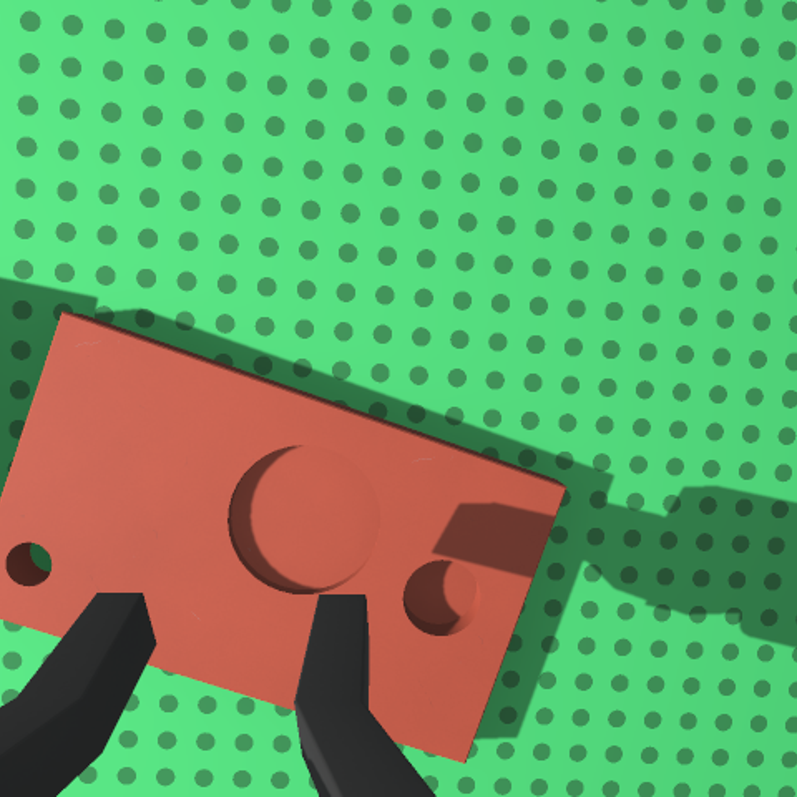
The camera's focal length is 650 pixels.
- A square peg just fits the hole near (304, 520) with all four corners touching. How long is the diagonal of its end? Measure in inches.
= 1.7
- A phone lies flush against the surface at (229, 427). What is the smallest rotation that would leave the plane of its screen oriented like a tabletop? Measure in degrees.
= 0
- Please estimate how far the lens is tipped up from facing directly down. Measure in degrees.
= 4
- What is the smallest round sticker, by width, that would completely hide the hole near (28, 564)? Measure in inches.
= 0.5
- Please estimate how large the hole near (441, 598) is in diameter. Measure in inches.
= 0.9
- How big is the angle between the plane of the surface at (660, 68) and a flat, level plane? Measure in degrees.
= 0
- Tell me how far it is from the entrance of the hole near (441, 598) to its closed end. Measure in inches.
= 0.3
